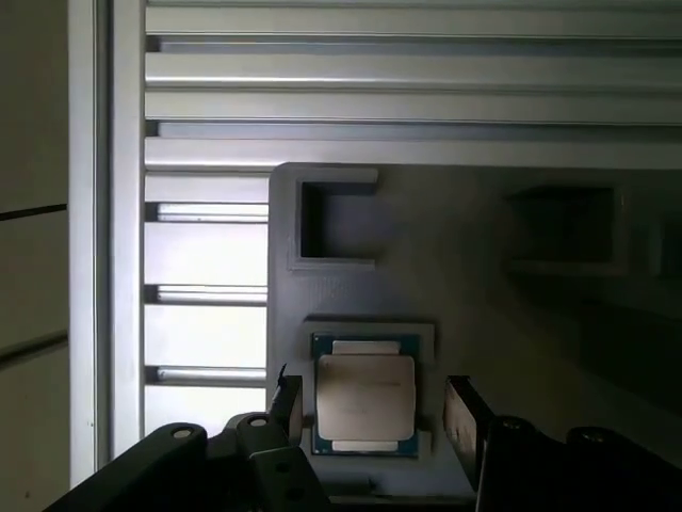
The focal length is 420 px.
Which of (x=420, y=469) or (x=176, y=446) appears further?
(x=420, y=469)

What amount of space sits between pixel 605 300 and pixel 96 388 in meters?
0.247

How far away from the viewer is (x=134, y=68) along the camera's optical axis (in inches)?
7.81

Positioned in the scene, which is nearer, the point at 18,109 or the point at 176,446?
the point at 176,446

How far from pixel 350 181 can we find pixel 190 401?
13.3cm

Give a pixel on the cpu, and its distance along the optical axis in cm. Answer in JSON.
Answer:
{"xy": [367, 397], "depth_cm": 18.1}

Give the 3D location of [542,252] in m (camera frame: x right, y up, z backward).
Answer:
(0.092, 0.004, -0.193)

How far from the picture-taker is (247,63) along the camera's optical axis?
0.198 metres

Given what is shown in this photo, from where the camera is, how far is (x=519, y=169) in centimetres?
19.5

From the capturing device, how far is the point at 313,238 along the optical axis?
185 millimetres

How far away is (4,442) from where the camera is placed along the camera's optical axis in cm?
106.1

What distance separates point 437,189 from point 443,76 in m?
0.054

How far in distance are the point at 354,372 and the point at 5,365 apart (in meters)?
0.408

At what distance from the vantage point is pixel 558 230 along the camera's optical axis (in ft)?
0.631

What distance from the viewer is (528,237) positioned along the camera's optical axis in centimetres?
19.3

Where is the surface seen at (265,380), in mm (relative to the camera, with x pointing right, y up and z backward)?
(-36, -56, -198)

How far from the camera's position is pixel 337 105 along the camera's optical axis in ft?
0.650
